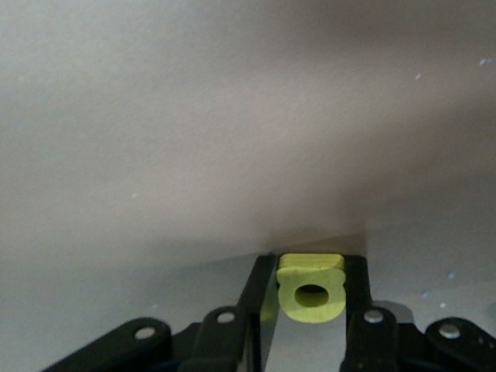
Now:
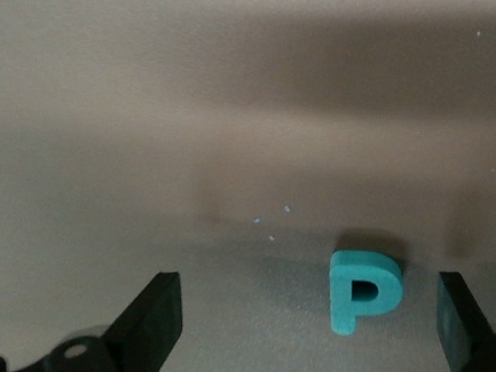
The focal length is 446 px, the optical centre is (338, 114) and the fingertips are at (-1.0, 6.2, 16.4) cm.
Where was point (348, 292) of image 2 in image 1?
out of view
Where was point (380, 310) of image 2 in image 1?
out of view
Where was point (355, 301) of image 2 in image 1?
out of view
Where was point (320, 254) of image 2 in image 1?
[493, 306]
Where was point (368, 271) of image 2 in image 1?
out of view
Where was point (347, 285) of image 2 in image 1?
out of view
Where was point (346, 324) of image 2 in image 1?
out of view
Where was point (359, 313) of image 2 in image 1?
out of view
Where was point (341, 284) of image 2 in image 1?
out of view
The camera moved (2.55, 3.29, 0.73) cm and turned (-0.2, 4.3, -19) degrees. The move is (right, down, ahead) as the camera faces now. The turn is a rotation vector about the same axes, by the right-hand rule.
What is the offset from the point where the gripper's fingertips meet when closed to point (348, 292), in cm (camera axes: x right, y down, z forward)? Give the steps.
Match in image 1: out of view, so can't triangulate
Depth by eye ≈ 15.5 cm
Right of the camera = (x - centre x) × depth / focal length = (348 - 338) × 15.5 / 446 = 0.3 cm
Down from the camera = (y - centre y) × depth / focal length = (292 - 114) × 15.5 / 446 = 6.2 cm
From the fingertips = (right, down, depth) - fingertips = (0.3, 6.2, 15.5) - (-1.0, 6.2, 16.4) = (1.3, 0.0, -0.9) cm
Between the fingers? yes
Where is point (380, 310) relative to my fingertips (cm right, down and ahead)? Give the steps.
Match in image 1: out of view, so can't triangulate
Depth by eye ≈ 15.6 cm
Right of the camera = (x - centre x) × depth / focal length = (380 - 338) × 15.6 / 446 = 1.5 cm
Down from the camera = (y - centre y) × depth / focal length = (310 - 114) × 15.6 / 446 = 6.9 cm
From the fingertips = (right, down, depth) - fingertips = (1.5, 6.9, 15.6) - (-1.0, 6.2, 16.4) = (2.5, 0.7, -0.8) cm
Between the fingers? maybe
